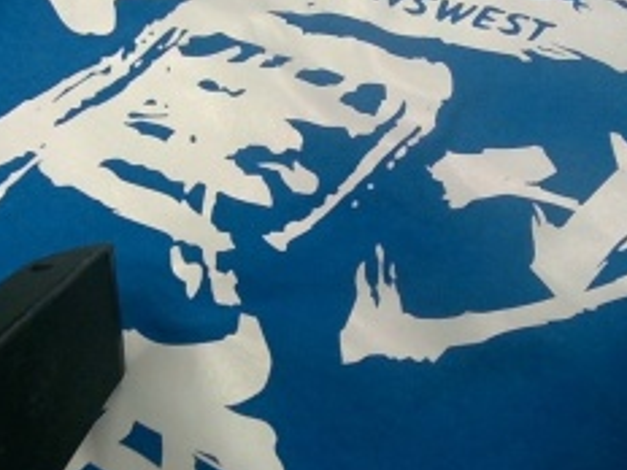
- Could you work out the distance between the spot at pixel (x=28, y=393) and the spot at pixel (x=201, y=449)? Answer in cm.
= 3.5
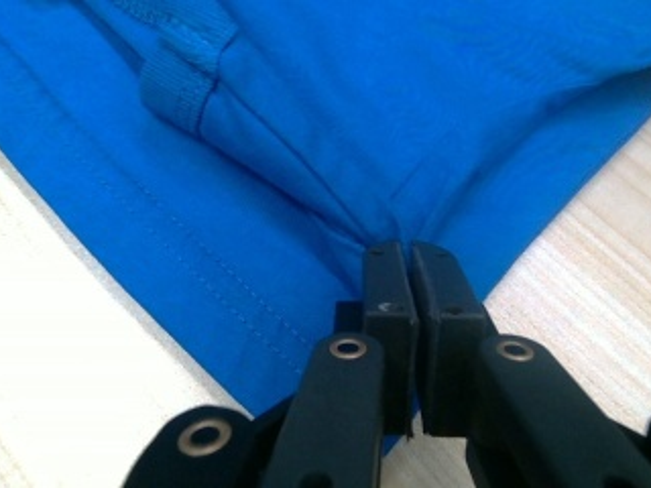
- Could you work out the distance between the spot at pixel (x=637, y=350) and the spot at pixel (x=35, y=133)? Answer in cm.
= 16.7
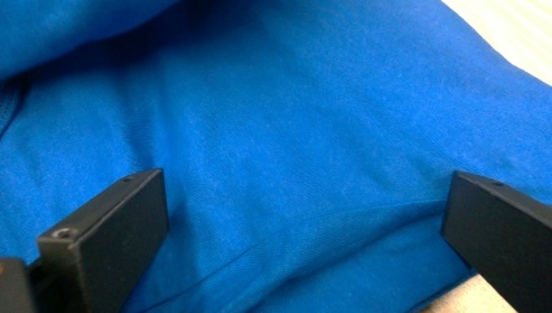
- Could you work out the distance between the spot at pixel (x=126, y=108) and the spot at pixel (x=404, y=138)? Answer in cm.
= 9.8
